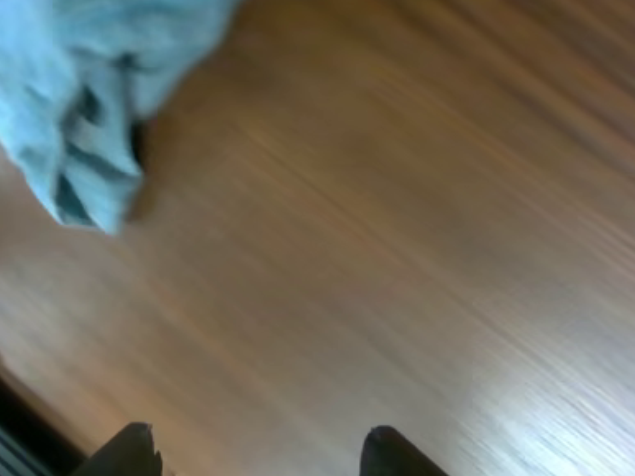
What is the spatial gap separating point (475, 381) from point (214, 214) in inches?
5.15

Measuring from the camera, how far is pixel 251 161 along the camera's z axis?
222mm

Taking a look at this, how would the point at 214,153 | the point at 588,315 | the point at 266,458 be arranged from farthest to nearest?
the point at 266,458, the point at 214,153, the point at 588,315

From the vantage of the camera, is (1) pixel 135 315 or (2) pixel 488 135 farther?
(1) pixel 135 315

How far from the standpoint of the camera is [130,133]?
0.235 m

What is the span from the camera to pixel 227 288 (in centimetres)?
24.7

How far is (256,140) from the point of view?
21.7 cm

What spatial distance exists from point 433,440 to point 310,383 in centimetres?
6.0

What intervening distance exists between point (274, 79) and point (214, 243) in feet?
0.259

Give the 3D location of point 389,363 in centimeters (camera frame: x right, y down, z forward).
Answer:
(3.0, 5.4, 23.3)

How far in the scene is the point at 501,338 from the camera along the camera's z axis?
0.214m

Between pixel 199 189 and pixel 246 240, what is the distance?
0.102 feet

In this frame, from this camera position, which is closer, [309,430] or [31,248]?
[309,430]

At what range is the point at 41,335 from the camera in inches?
11.99

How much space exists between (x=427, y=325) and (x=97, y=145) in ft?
0.508

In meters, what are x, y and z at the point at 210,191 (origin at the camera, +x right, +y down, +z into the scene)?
(-0.047, -0.021, 0.232)

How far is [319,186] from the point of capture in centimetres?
21.6

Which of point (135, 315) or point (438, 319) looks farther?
point (135, 315)

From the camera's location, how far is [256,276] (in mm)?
240

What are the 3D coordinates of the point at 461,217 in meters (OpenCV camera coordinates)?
(0.052, -0.007, 0.203)

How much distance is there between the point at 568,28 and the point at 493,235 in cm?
7.0

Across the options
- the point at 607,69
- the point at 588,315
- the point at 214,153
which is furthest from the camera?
the point at 214,153

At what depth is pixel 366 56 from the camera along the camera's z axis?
193 millimetres
